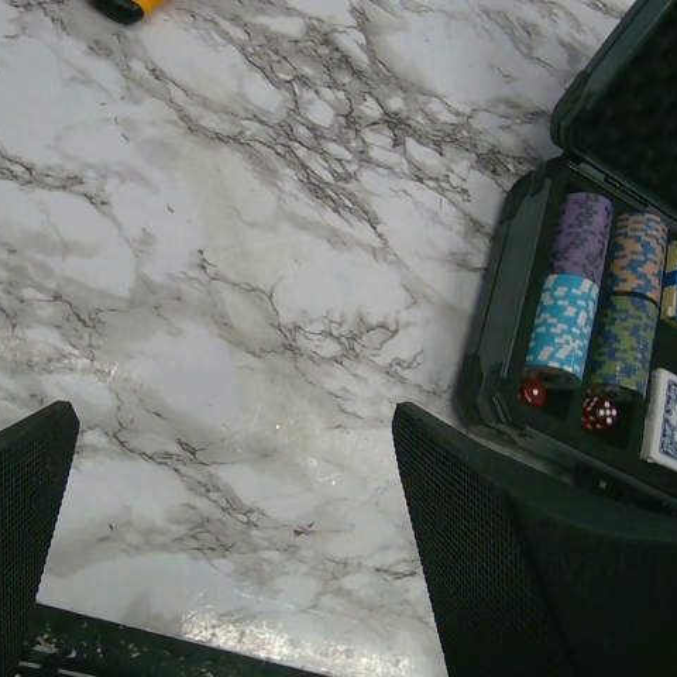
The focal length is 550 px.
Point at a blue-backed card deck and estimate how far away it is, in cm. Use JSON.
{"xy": [674, 422], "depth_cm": 37.1}
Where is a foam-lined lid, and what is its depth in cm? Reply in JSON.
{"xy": [631, 113], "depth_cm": 40.4}
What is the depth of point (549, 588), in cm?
7.0
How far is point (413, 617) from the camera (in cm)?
35.2
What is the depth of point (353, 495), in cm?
35.5
